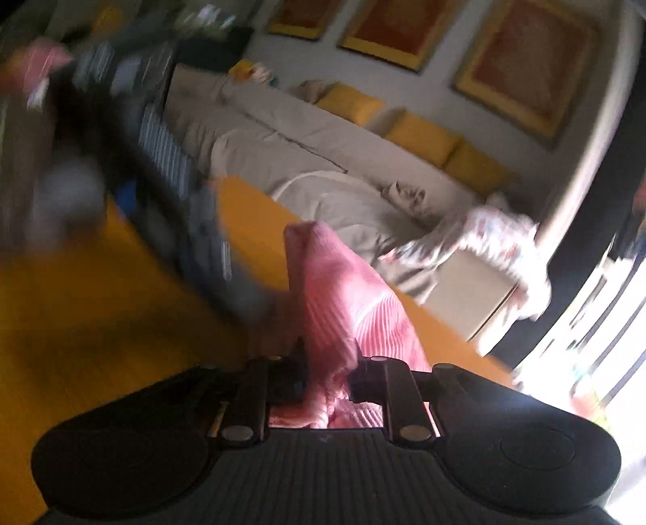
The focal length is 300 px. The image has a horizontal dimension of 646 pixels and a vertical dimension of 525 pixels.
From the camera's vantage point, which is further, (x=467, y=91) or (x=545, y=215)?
(x=467, y=91)

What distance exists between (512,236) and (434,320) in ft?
1.753

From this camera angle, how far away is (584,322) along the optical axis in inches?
103.66

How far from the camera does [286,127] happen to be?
1.755 m

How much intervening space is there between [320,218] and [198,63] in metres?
2.034

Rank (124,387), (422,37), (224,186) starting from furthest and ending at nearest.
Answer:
(422,37)
(224,186)
(124,387)

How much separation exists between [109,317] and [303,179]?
1.011 metres

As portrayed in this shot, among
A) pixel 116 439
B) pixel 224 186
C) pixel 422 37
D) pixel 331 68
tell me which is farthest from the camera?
pixel 331 68

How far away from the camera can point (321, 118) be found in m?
1.694

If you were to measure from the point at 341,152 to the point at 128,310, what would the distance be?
1606 millimetres

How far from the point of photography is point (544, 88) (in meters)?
1.119

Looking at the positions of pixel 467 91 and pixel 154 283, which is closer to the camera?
pixel 154 283

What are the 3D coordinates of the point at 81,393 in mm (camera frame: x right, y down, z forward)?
(-139, 67, 120)

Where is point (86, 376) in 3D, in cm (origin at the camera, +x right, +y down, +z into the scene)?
(-14.2, 6.0, 12.9)

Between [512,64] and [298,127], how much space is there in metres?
1.398

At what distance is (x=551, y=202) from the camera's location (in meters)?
0.940

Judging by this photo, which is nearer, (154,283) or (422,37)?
(154,283)

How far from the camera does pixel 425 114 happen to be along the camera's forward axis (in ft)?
5.046

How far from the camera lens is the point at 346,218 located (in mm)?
1007

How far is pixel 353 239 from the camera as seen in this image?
97.8 cm

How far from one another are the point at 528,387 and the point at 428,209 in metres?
1.203

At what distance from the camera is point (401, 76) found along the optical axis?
1.555m

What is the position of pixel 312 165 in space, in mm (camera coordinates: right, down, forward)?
(-56, -470, 1241)
